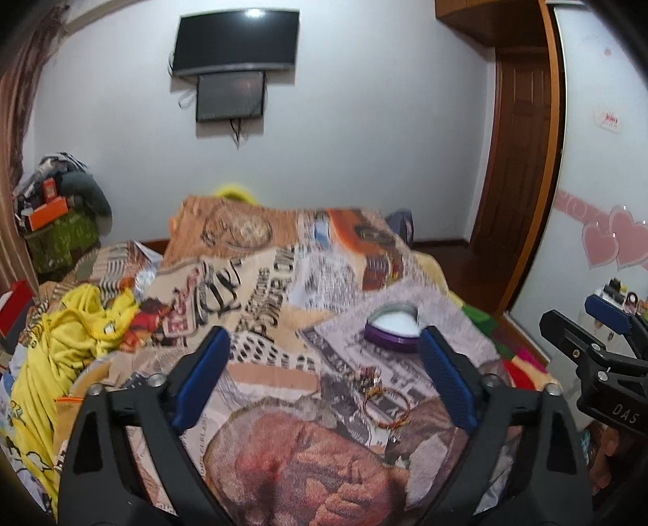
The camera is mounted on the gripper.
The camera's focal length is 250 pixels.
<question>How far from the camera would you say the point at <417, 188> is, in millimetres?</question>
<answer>1796</answer>
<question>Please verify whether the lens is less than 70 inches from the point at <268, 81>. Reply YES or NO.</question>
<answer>YES</answer>
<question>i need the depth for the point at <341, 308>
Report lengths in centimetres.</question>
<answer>45.2</answer>
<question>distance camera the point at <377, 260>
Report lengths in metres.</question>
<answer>0.613</answer>
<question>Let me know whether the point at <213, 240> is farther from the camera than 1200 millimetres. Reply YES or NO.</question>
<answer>NO</answer>
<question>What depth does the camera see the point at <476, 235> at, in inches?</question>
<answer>80.2</answer>
